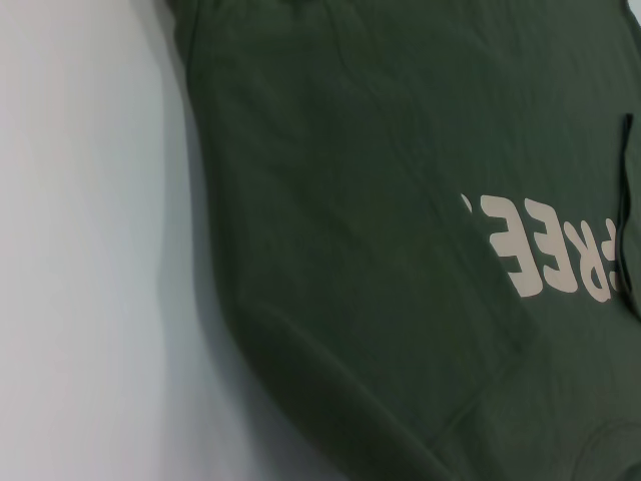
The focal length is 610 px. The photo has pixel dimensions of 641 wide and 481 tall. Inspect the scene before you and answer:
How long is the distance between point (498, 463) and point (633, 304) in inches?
7.02

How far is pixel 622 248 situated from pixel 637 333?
55 mm

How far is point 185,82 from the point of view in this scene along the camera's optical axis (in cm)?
21.4

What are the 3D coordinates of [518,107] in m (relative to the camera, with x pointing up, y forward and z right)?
(0.080, 0.358, 0.119)

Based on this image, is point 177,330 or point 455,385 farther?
point 455,385

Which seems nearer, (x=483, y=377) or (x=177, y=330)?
(x=177, y=330)

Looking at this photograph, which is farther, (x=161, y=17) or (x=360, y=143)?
(x=360, y=143)

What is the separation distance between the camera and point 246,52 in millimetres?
228

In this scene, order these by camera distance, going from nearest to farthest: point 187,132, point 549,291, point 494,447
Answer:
point 187,132, point 494,447, point 549,291

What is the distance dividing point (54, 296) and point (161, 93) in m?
0.079

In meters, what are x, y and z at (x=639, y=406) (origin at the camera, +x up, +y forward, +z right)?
(-0.088, 0.333, 0.176)

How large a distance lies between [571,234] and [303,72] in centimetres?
19.4

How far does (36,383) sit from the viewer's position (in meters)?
0.155

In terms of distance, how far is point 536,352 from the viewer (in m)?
0.289

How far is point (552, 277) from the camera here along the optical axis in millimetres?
322

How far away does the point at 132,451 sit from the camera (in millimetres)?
164

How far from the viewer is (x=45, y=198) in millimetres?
170

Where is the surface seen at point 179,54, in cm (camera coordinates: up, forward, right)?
(6.6, 21.5, -4.7)

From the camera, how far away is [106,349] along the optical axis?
6.61 inches

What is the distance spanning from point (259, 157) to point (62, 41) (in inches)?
2.79

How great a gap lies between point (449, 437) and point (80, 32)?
0.629 feet

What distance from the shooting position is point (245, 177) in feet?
0.678

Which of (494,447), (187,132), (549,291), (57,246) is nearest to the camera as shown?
(57,246)
